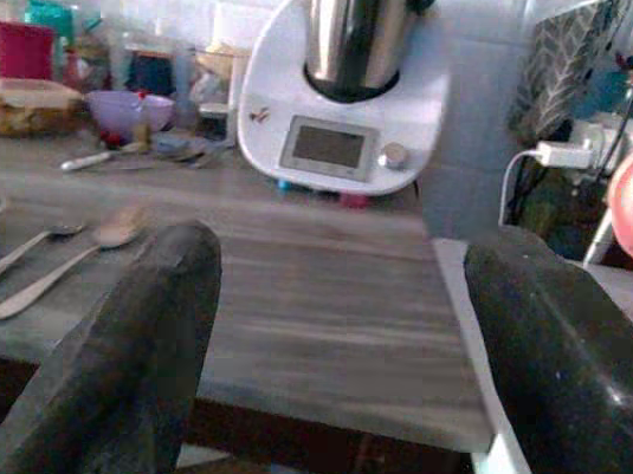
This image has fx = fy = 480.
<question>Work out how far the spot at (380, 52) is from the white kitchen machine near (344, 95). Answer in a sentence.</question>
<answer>Between the spot at (380, 52) and the white kitchen machine near (344, 95), the distance is 74 mm.</answer>
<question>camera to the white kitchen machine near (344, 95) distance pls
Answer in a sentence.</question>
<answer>The depth of the white kitchen machine near (344, 95) is 668 mm.</answer>
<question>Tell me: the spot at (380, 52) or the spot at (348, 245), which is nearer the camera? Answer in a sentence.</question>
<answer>Checking the spot at (380, 52) against the spot at (348, 245), the one with less depth is the spot at (348, 245).</answer>
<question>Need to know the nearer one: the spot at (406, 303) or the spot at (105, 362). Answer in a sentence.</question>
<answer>Looking at the spot at (406, 303) and the spot at (105, 362), what sits nearer the lens is the spot at (105, 362).</answer>
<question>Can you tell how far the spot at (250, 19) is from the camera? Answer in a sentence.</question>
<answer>From the lens, the spot at (250, 19) is about 862 mm away.</answer>
